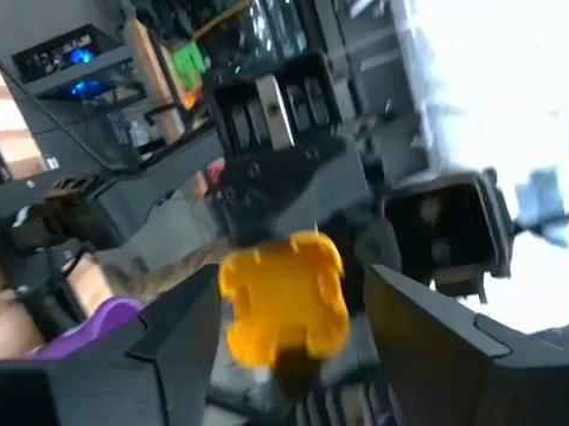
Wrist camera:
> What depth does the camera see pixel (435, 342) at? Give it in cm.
7.3 cm.
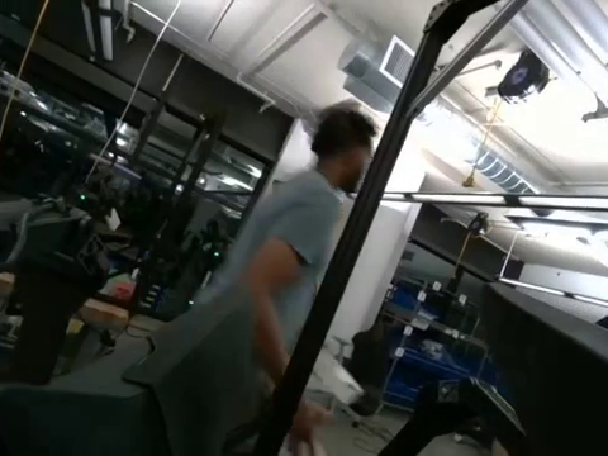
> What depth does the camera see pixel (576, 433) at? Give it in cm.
6.8 cm.
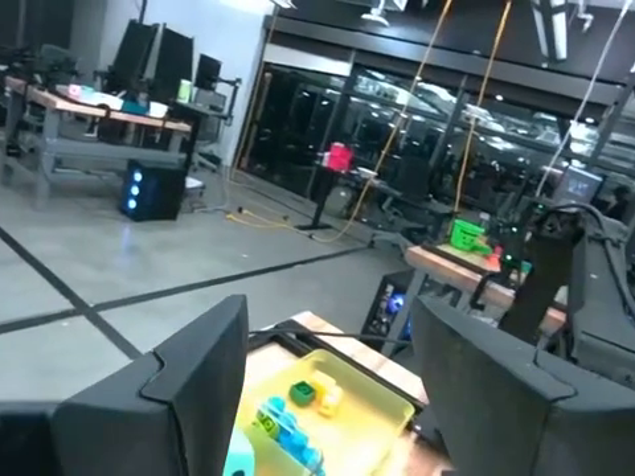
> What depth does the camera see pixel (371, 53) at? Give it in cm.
518.3 cm.
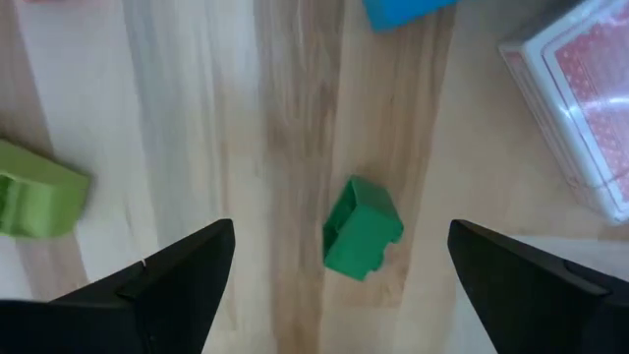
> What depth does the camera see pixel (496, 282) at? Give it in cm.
8.2 cm.
